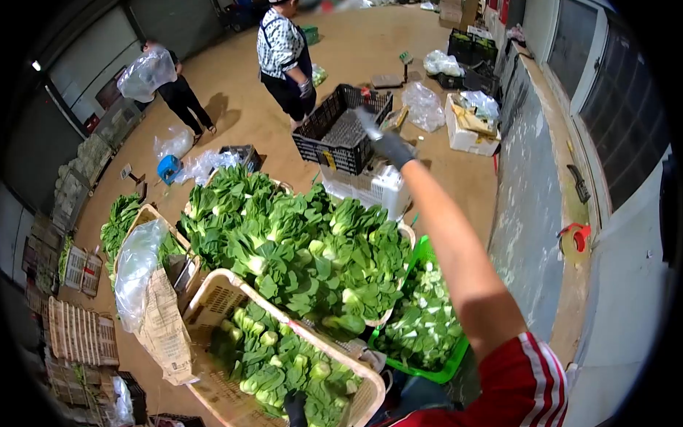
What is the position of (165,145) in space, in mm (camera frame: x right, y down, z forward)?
(-2197, -859, 2082)

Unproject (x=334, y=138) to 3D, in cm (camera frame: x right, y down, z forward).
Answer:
(-4.5, -49.0, 142.1)

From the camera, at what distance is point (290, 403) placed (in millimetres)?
439

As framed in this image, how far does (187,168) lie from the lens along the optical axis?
7.072 ft

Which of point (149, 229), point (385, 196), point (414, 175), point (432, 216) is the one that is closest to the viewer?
point (432, 216)

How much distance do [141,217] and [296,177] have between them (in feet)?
4.319

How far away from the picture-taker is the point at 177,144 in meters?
2.089

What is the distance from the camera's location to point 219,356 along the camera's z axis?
0.676 metres

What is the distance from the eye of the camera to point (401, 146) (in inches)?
17.16

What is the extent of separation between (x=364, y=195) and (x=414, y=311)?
810 mm

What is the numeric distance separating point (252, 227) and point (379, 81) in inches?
98.00

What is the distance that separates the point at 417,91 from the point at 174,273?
2.482m

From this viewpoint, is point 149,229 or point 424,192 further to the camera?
point 149,229

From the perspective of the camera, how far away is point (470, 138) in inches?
65.99

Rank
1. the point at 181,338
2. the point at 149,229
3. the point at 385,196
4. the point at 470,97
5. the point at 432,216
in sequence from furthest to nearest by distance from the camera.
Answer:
1. the point at 470,97
2. the point at 385,196
3. the point at 149,229
4. the point at 181,338
5. the point at 432,216

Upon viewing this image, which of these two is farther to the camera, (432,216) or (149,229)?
(149,229)

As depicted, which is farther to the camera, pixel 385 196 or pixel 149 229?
pixel 385 196

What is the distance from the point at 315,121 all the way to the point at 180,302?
122.0 centimetres

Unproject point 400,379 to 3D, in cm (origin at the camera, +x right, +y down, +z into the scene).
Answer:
(31.4, 86.9, 91.2)

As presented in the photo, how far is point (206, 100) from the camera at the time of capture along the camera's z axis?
3072mm

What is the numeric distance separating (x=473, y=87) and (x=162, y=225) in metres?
2.807

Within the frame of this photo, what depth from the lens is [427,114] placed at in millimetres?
1915

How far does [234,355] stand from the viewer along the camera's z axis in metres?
0.664
